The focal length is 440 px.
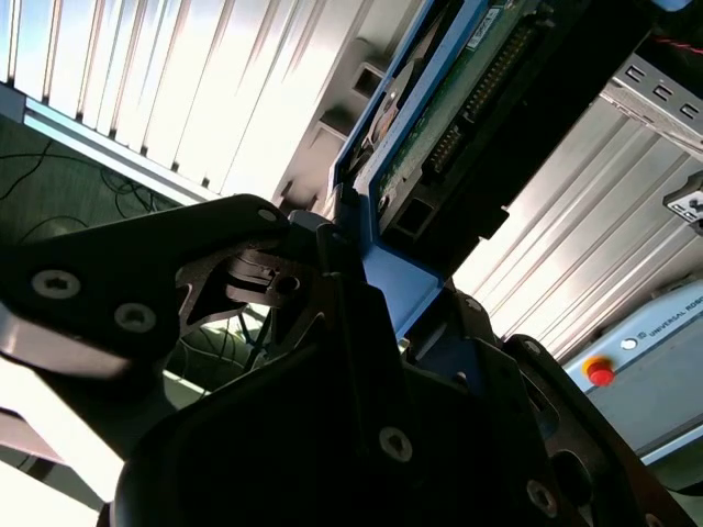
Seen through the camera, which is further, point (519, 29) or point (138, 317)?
point (519, 29)

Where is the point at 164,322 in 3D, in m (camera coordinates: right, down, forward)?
(-0.031, 0.010, 0.072)

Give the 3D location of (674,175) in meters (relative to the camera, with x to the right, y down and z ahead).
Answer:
(0.348, -0.092, 0.460)

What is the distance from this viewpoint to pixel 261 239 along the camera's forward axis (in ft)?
0.341

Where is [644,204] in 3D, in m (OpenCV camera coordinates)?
(0.328, -0.063, 0.481)

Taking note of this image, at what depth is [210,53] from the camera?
449 mm

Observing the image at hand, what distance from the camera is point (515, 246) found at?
52.3cm

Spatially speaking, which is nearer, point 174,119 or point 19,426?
point 19,426

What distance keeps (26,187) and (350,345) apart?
1865 millimetres

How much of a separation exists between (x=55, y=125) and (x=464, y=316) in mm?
569

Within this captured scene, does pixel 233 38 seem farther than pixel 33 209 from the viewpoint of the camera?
No

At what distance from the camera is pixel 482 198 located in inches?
4.46

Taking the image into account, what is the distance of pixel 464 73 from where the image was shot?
0.394ft

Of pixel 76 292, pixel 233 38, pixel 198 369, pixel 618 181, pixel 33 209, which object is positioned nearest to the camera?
pixel 76 292

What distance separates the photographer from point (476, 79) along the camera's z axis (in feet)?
0.357

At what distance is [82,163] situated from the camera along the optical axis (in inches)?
57.53

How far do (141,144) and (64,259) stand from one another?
0.497 m

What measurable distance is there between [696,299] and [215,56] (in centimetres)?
59.8

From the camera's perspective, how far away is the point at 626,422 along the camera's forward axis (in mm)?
605

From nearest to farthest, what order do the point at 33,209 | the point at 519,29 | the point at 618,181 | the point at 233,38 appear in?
the point at 519,29 < the point at 233,38 < the point at 618,181 < the point at 33,209

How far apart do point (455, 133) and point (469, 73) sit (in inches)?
0.71

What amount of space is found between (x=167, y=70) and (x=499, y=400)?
1.623 ft

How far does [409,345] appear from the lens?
0.135 meters
